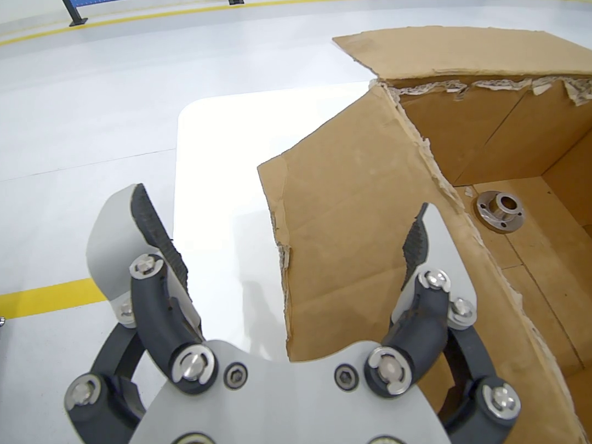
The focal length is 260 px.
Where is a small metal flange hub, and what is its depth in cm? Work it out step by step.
Position in the image: (499, 211)
Edges: (474, 207), (525, 216)
Size in the image = √((525 - 474)² + (216 - 207)²) = 52 px
Physical size ≈ 6.3 cm
Distance = focal length · physical size / size in the image = 260 · 6.3 / 52 = 31.5 cm
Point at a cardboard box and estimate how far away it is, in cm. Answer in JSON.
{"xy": [543, 118], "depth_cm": 25.7}
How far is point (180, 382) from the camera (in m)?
0.056
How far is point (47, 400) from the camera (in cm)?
70.2
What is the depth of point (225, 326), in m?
0.238
